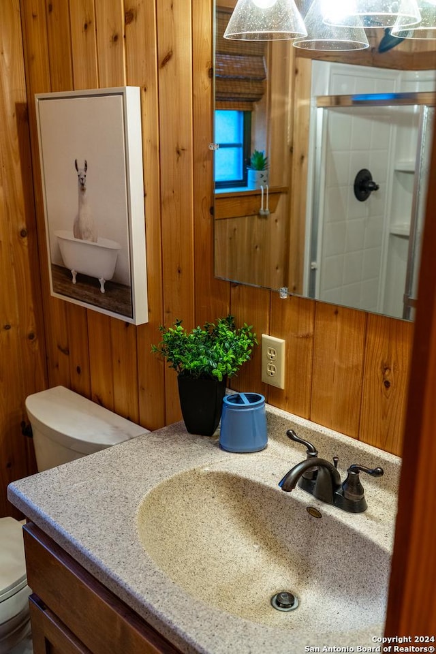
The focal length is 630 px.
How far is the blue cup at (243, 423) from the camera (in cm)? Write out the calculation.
Edge pixels: (243, 393), (243, 453)
Real span ≈ 12.6 cm
Span in pixels = 453 − 393 = 60 px
Depth = focal length × real span / span in pixels = 630 × 12.6 / 60 = 132.3 cm
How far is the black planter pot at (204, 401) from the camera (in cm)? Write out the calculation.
Edge pixels: (201, 376), (201, 436)
Real span ≈ 13.1 cm
Span in pixels = 436 − 376 = 60 px
Depth = focal length × real span / span in pixels = 630 × 13.1 / 60 = 137.6 cm
